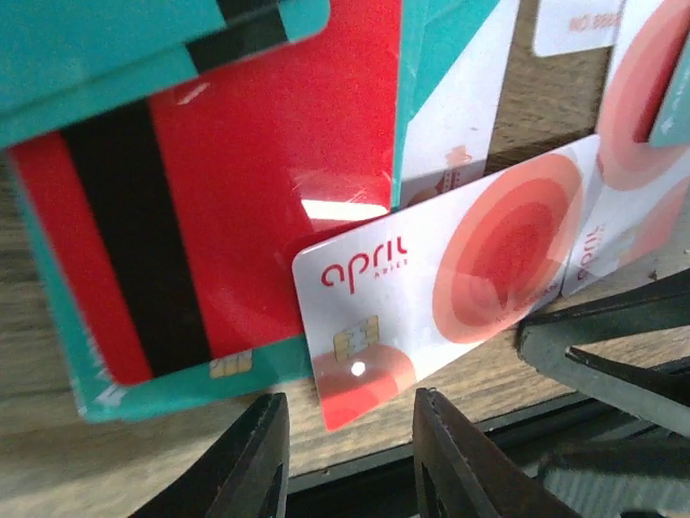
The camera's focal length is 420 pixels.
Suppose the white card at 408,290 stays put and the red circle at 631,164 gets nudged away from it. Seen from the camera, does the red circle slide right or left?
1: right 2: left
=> 1
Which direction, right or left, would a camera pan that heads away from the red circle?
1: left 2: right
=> 1
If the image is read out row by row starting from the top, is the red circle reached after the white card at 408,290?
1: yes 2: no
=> 2
